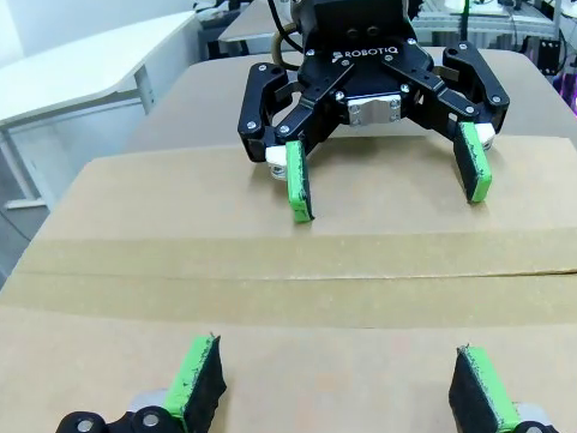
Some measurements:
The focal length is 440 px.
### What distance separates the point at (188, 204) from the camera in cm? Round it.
25

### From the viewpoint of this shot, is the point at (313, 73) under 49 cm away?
Yes

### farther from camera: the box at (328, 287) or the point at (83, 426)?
box at (328, 287)

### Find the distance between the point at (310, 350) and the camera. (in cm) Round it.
16

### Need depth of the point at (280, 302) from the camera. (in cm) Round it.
18

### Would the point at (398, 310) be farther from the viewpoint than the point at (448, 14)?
No

